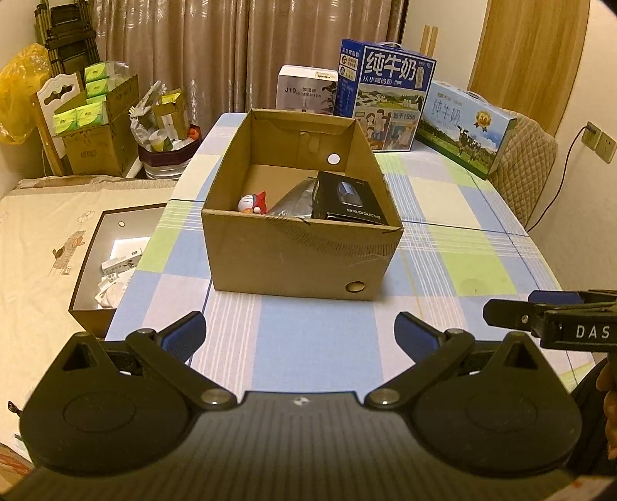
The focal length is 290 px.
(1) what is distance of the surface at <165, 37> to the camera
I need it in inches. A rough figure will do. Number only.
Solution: 48
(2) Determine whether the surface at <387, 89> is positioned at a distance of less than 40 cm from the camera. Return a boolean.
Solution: False
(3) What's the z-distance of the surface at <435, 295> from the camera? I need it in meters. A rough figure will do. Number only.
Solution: 0.40
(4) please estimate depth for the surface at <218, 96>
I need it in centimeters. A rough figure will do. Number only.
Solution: 155
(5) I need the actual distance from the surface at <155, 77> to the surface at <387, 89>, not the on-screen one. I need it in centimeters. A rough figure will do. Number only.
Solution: 150
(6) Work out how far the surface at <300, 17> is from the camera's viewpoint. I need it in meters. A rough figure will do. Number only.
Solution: 1.21
